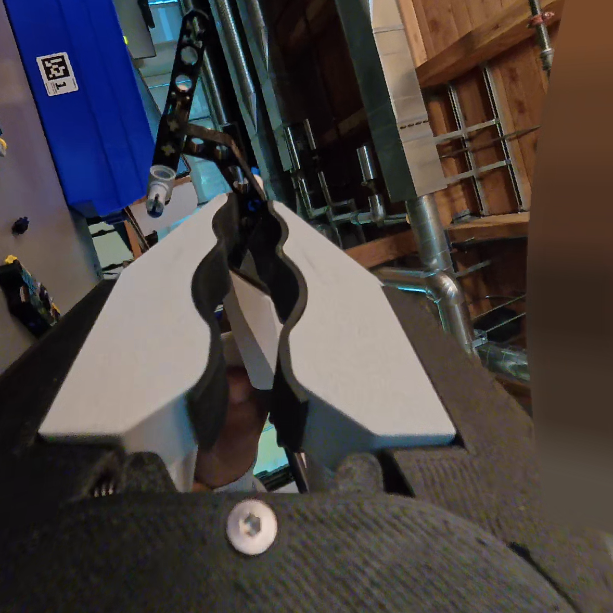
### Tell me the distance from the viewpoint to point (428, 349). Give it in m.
~0.084 meters

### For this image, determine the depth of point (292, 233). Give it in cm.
~11.1 centimeters

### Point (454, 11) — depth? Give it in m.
~2.987 meters

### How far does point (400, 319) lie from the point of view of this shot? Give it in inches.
~3.5 inches

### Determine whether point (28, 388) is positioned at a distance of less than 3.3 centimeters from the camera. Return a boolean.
false

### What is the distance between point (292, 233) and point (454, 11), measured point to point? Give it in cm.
~380.2 centimeters

